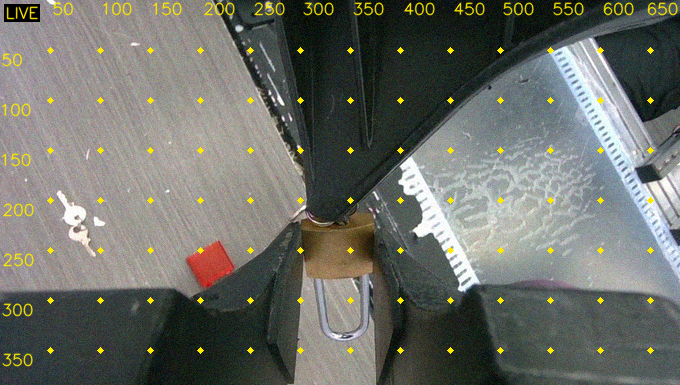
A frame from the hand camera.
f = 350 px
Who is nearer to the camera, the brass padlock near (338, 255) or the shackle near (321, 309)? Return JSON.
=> {"estimate": "brass padlock"}
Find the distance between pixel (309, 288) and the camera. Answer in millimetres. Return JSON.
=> {"estimate_mm": 358}
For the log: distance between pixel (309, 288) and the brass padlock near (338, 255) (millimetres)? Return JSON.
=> {"estimate_mm": 233}
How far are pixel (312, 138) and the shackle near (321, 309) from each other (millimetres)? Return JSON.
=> {"estimate_mm": 88}
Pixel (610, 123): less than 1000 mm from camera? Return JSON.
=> {"estimate": true}
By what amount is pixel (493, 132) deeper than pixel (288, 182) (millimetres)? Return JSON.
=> {"estimate_mm": 104}
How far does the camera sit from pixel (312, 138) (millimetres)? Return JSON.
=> {"estimate_mm": 120}
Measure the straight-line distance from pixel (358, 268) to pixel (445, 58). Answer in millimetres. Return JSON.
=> {"estimate_mm": 86}
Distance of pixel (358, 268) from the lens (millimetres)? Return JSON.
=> {"estimate_mm": 142}
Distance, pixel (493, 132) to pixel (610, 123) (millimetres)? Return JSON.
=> {"estimate_mm": 252}
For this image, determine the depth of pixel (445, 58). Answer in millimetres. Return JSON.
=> {"estimate_mm": 92}
